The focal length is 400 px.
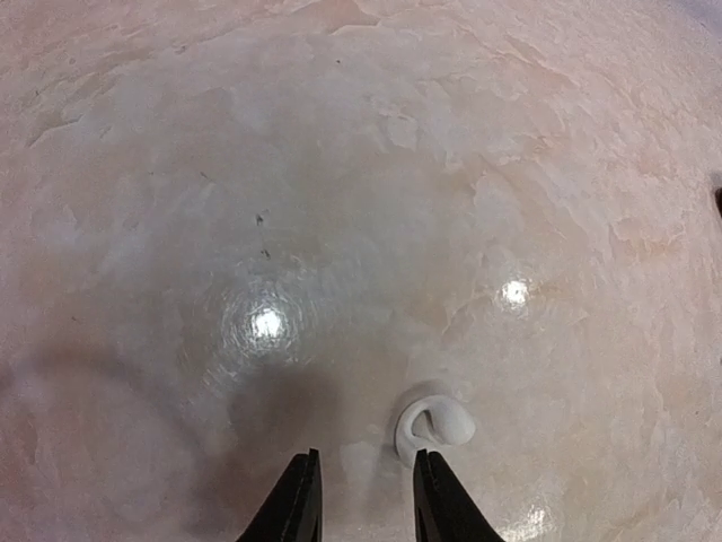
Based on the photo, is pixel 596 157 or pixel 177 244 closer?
pixel 177 244

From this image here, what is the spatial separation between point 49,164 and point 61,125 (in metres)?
0.019

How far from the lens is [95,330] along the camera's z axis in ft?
0.384

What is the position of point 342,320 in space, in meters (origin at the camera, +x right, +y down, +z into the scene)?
(-0.007, 0.017, 0.137)

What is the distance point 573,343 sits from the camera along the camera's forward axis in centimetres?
15.4

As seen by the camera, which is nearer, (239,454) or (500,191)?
(239,454)

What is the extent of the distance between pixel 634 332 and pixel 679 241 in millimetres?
81

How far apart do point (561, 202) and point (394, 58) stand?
0.345ft

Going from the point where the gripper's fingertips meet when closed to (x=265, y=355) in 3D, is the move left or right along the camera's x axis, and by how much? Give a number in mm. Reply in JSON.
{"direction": "left", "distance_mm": 33}

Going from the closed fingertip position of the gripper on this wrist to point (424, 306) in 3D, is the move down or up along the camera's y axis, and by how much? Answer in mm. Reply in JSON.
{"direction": "up", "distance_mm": 38}

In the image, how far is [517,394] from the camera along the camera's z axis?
14.3 cm

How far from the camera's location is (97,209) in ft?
0.416

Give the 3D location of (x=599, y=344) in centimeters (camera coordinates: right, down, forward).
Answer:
(10.8, 3.3, 15.7)

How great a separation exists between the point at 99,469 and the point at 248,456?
55mm

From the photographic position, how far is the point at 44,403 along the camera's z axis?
0.106 metres

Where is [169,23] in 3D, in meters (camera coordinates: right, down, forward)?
(-0.094, -0.122, 0.153)

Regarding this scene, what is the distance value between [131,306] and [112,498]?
6.9 cm

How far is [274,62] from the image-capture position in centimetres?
15.8

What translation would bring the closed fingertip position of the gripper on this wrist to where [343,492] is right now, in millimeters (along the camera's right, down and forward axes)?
(-8, 24, 27)

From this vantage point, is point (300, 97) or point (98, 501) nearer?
point (98, 501)

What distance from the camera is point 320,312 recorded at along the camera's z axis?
136 mm

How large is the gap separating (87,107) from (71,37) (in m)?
0.057

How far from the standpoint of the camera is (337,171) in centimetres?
15.1

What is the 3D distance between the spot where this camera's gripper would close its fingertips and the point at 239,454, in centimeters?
4.9

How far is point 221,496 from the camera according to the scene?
4.45 inches

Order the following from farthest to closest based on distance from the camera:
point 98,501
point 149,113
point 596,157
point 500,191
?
point 596,157, point 500,191, point 149,113, point 98,501

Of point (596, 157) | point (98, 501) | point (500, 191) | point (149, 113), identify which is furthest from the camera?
point (596, 157)
